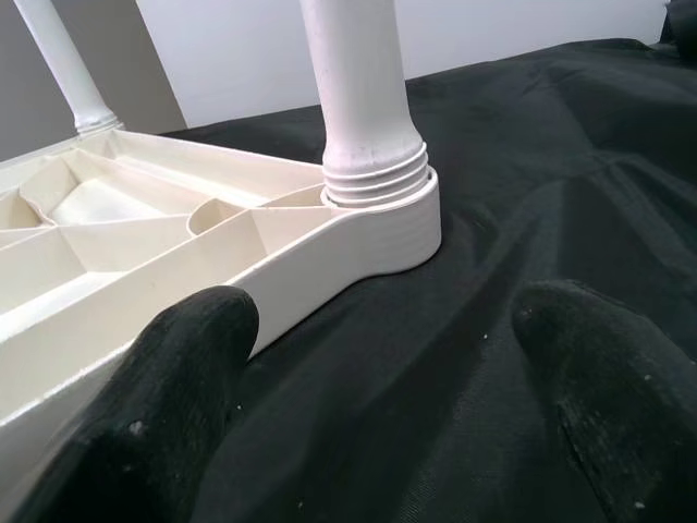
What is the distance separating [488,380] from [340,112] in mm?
118

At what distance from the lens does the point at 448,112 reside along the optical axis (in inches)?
15.09

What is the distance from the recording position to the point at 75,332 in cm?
15.5

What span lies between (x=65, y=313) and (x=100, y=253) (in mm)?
116

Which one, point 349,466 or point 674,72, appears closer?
point 349,466

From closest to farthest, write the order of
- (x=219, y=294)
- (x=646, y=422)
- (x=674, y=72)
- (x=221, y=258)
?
(x=646, y=422) → (x=219, y=294) → (x=221, y=258) → (x=674, y=72)

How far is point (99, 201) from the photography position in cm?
36.2

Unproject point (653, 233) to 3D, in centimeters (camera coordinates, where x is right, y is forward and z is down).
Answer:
(13.0, 18.5, -0.9)

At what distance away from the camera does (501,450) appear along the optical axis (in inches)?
4.59

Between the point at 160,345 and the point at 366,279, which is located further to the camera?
the point at 366,279

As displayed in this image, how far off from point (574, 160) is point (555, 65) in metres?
0.172

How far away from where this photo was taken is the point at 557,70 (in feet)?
1.237

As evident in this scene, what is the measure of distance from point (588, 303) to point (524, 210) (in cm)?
15.5

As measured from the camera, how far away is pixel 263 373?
162mm

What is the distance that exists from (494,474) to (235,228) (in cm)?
14.6

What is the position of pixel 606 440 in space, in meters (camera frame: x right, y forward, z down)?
(0.041, 0.069, 0.030)

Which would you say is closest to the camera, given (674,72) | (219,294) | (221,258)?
(219,294)

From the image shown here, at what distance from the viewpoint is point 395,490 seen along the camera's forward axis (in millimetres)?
113

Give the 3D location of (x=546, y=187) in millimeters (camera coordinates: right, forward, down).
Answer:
(109, 241, -37)

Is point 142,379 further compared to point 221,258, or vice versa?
point 221,258

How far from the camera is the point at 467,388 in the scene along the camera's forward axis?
136 mm

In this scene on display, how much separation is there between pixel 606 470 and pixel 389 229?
0.438ft

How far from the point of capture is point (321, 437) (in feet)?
0.433
